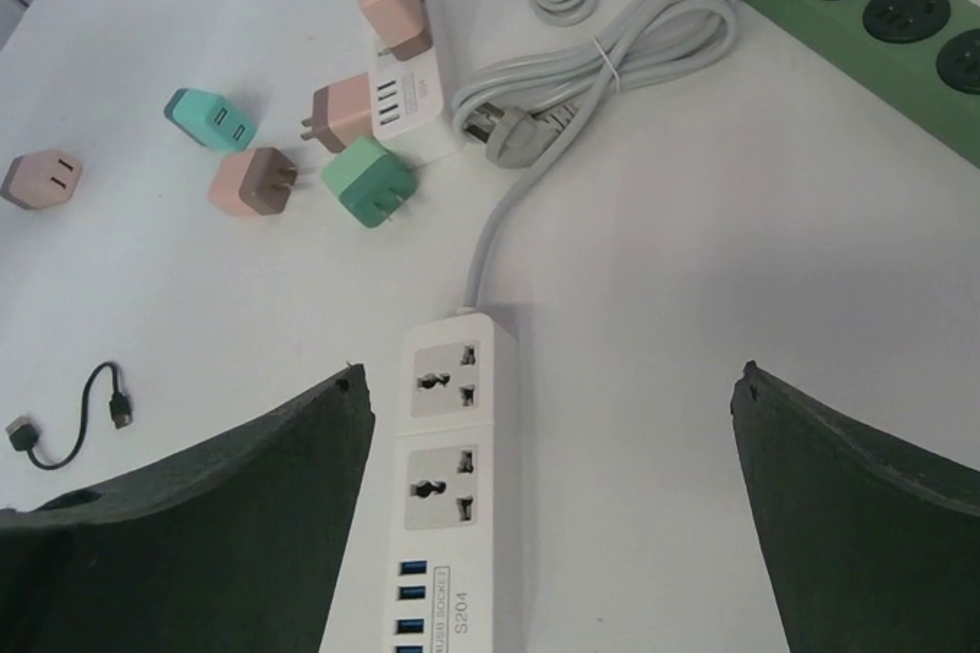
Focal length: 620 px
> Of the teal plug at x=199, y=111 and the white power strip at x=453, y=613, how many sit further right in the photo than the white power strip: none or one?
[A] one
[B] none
B
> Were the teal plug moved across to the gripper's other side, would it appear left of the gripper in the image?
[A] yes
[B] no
B
